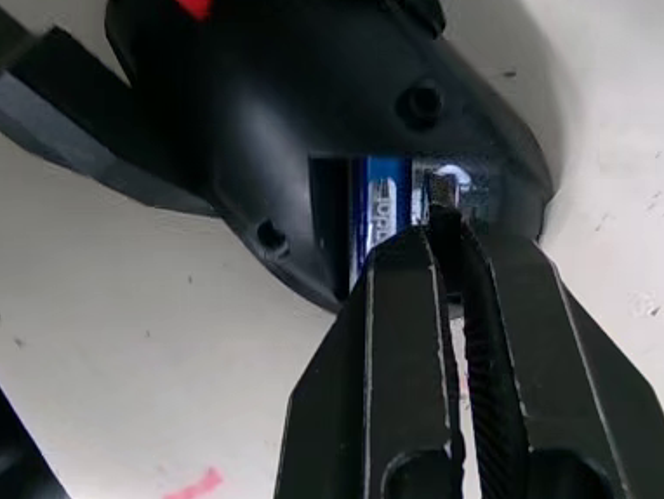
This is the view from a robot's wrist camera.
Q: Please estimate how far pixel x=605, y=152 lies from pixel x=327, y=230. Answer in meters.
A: 0.062
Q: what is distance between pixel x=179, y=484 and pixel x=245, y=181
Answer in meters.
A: 0.103
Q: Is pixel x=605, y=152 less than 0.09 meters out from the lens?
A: nope
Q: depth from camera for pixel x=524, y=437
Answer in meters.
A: 0.060
